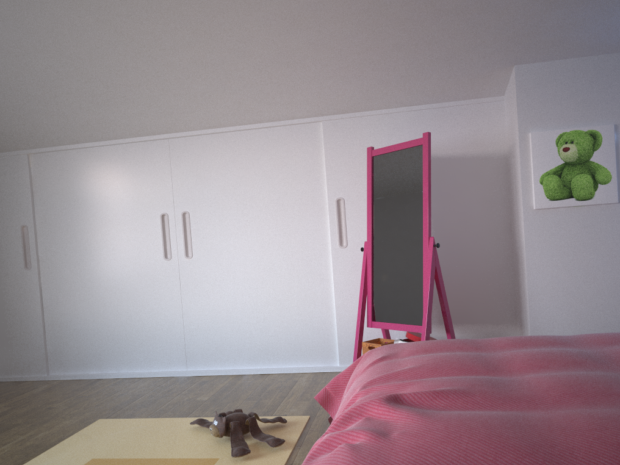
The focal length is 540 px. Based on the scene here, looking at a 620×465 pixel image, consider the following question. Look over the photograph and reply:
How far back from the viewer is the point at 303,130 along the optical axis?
12.4 feet

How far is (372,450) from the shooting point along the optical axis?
3.82ft

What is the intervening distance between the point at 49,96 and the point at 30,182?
1.04 meters

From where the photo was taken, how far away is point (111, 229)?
13.2 feet

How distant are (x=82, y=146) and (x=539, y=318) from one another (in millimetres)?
3350

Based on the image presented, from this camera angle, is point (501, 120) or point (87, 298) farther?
point (87, 298)

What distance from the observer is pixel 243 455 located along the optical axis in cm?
223

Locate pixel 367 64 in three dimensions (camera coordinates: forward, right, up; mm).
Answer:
(3128, 324, 950)

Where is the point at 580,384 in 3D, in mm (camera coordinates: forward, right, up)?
(1422, 721, -405)

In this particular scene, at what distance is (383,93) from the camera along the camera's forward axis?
345 cm

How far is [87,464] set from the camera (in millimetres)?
2313

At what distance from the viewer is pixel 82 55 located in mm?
2953

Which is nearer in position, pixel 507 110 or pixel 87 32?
pixel 87 32

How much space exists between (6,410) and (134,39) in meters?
2.37

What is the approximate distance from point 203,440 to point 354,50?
2.16 meters

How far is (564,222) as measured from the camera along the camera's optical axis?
10.2 ft

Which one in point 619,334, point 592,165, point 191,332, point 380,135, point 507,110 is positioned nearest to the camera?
point 619,334

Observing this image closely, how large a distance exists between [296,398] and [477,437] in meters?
2.12

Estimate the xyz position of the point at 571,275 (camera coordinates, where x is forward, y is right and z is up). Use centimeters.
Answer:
(311, 151, -25)

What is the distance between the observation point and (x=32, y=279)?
13.5ft

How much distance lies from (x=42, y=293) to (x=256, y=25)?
2705 millimetres

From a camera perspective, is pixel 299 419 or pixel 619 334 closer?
pixel 619 334

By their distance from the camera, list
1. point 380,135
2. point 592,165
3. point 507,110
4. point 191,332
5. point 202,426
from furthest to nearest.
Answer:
point 191,332, point 380,135, point 507,110, point 592,165, point 202,426
